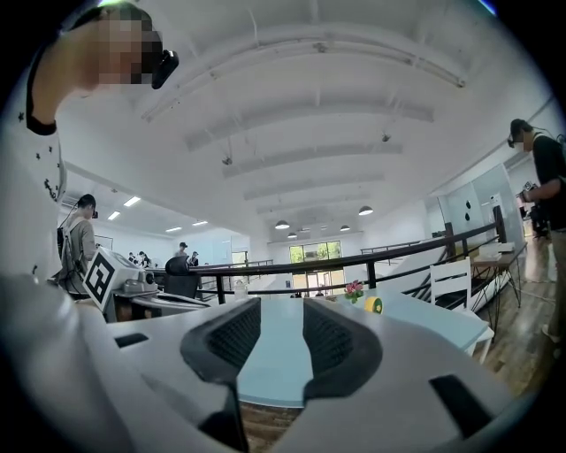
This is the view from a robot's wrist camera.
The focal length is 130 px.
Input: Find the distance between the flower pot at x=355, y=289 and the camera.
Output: Depth: 59.9 centimeters.
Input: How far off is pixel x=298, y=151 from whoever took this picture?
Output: Roughly 324.5 centimeters from the viewpoint.
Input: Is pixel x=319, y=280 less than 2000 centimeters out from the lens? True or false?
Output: True.
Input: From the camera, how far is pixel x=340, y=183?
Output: 455.6 centimeters.
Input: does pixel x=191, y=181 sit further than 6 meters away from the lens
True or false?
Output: False.
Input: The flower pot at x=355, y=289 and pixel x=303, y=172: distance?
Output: That's roughly 414.4 centimeters.
